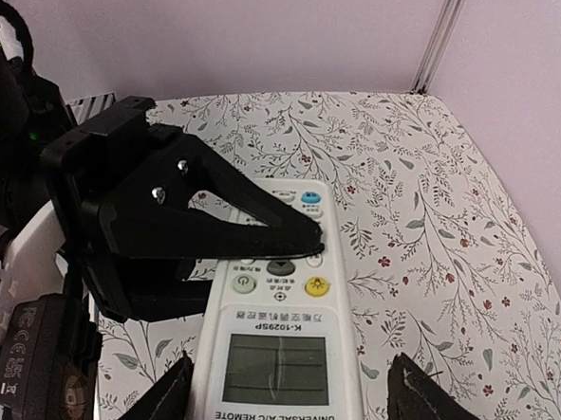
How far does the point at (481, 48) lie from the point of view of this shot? 20.6 inches
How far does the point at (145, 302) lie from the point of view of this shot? 5.0 inches
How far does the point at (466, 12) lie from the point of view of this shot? 20.8 inches
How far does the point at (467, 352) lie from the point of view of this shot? 13.8 inches
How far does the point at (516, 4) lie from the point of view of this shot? 15.8 inches
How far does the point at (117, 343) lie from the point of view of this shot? 12.9 inches
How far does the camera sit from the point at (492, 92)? 20.8 inches
